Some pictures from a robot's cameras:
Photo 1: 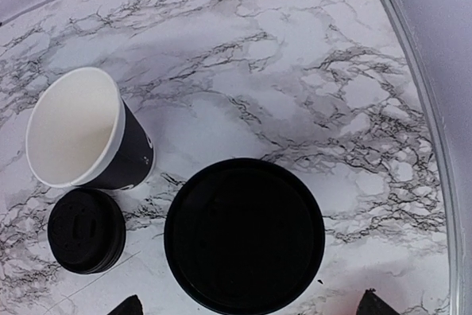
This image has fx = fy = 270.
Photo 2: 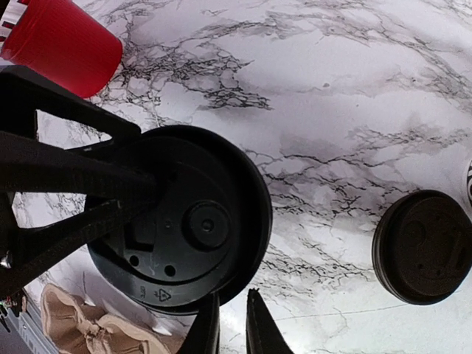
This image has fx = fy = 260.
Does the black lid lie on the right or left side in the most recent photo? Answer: Right.
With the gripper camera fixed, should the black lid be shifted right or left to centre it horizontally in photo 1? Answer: Right.
